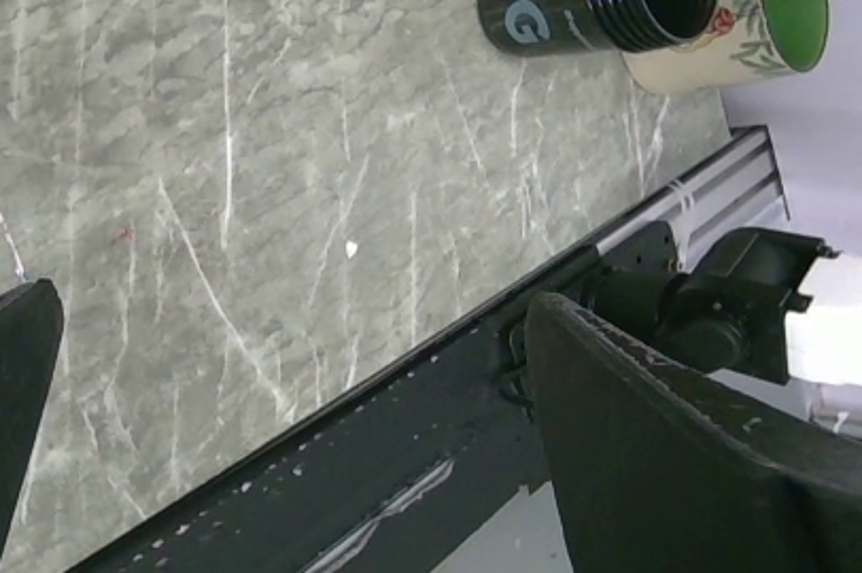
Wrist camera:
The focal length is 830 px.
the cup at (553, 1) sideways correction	135 mm to the right
